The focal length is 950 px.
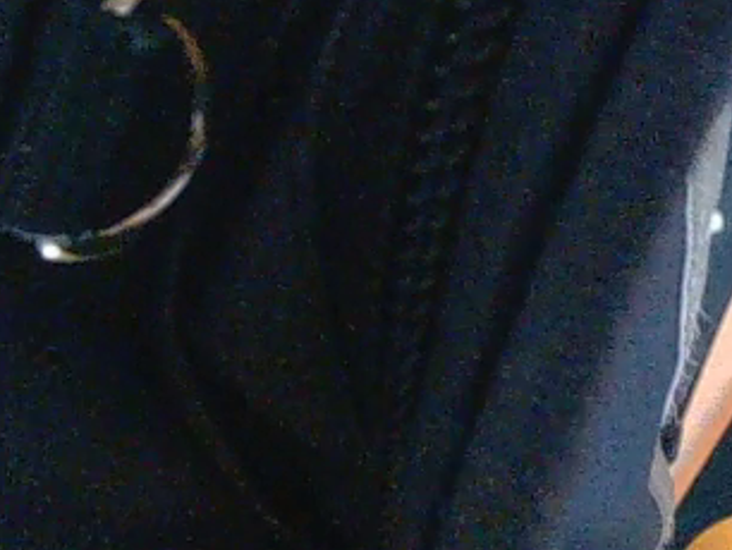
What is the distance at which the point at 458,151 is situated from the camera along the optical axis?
6.2 cm

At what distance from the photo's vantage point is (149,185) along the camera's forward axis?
71 millimetres

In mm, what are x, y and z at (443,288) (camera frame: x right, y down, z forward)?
(5, 1, 64)

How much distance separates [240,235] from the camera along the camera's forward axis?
0.076m

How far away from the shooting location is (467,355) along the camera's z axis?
2.43 inches

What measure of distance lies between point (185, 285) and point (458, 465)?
0.028 metres

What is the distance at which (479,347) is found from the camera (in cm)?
6.1

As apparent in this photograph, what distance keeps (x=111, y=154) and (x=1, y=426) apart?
24mm

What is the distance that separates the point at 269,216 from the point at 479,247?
0.069 ft

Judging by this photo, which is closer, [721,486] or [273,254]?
[273,254]

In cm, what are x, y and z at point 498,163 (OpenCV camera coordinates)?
(0.8, -0.7, 5.9)

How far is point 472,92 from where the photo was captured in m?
0.061

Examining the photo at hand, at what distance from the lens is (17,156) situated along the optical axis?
2.62 inches

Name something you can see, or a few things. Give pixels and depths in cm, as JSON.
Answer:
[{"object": "zip", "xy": [436, 161], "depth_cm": 6.4}]

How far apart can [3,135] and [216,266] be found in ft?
0.063

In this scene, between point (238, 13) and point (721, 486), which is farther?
point (721, 486)

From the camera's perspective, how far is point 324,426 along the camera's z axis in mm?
81
